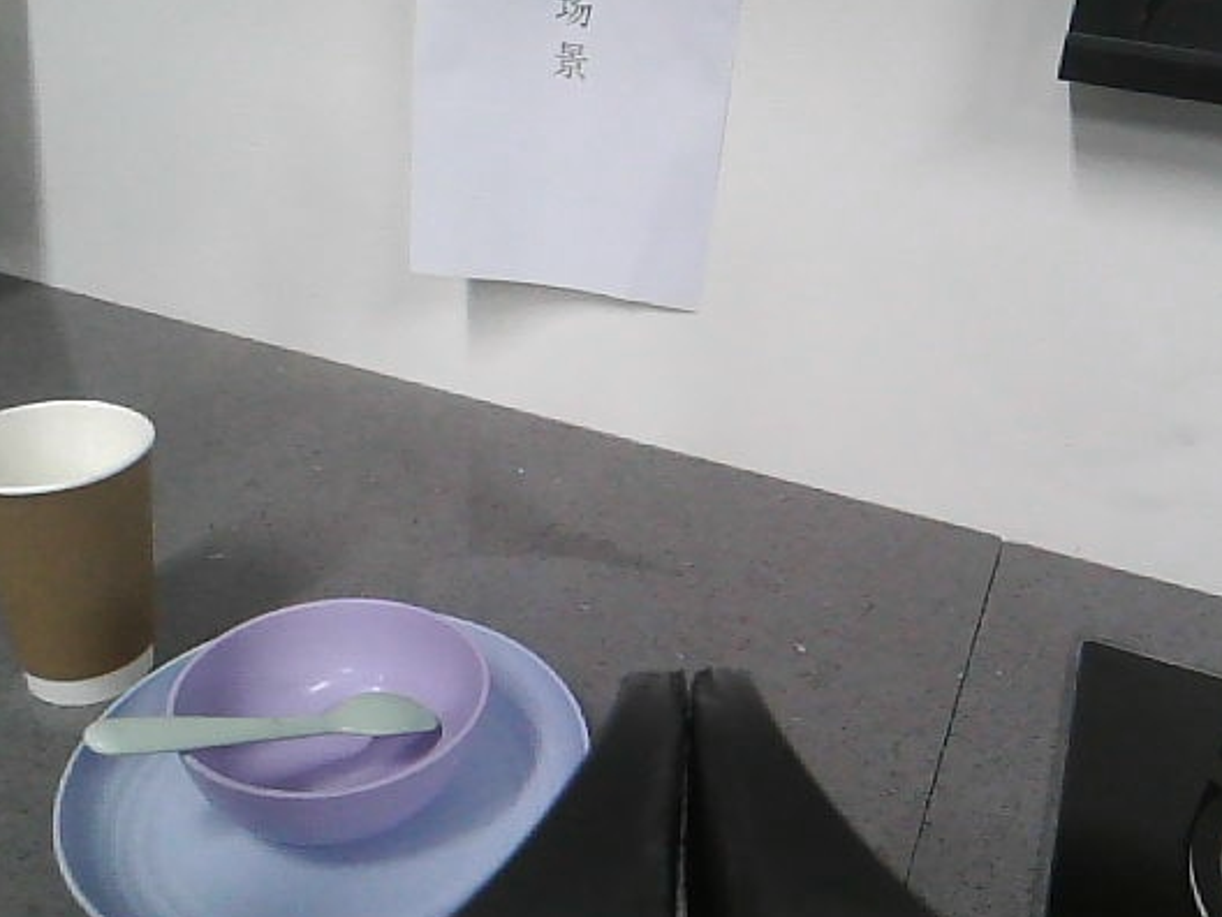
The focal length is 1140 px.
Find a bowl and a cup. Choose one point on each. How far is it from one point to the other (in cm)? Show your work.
Bowl: pixel (285, 665), depth: about 55.0 cm
Cup: pixel (63, 584), depth: about 51.4 cm
Offset across the image: about 9.6 cm
Depth offset = 55.0 - 51.4 = 3.6 cm
Straight-line distance = sqrt(offset across the image^2 + depth offset^2) = sqrt(9.6^2 + 3.6^2) = 10.3 cm
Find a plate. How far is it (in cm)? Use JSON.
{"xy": [218, 904], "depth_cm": 45.7}
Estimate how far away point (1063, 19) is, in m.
0.637
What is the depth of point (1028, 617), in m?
0.701
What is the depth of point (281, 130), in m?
0.857
